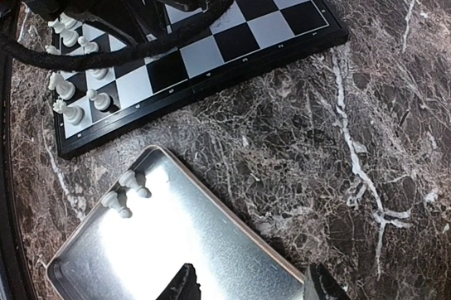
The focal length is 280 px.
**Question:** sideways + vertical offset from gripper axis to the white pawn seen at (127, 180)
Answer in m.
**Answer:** left: 0.098 metres; down: 0.035 metres

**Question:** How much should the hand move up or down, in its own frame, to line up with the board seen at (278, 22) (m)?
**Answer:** up: 0.073 metres

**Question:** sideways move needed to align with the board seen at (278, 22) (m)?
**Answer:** right: 0.022 metres

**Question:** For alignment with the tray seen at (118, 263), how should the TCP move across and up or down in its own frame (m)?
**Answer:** left: 0.111 metres; down: 0.097 metres

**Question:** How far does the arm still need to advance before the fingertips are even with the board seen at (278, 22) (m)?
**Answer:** 0.189 metres

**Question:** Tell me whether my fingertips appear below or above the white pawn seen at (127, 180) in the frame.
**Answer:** below

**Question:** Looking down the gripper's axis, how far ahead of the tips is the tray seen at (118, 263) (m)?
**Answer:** 0.073 metres

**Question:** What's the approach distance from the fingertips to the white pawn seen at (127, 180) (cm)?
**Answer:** 10.9 centimetres

